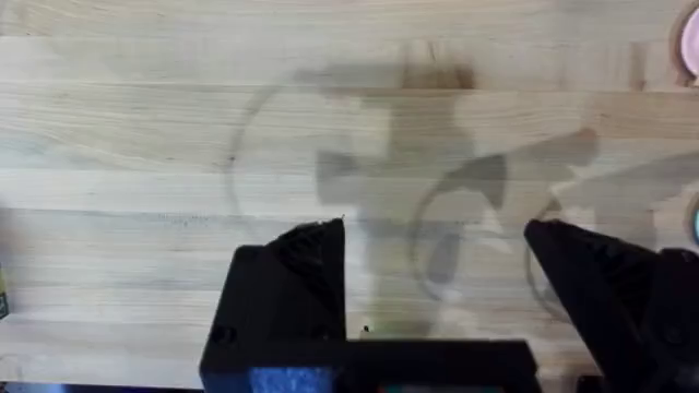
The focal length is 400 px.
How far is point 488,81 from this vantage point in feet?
1.30

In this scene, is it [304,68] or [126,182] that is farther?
[126,182]

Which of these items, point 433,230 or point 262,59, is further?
point 433,230

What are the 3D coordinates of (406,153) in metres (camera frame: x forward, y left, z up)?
(0.416, -0.063, 0.049)

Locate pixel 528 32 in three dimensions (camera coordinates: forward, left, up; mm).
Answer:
(386, -176, 163)

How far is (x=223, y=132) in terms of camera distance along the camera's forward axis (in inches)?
16.58

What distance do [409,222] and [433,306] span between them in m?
0.10

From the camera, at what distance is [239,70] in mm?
407

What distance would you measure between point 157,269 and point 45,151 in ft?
0.58

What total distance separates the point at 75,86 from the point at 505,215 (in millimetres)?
474

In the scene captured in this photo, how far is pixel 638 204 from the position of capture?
417 millimetres

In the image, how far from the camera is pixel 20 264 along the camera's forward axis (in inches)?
18.33

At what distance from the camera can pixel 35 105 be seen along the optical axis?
16.71 inches

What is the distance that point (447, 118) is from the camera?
1.335 ft

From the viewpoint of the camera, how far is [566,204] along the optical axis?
1.381ft

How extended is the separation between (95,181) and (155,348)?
0.21 metres

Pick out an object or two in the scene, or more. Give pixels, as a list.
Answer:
- pink plate [690, 44]
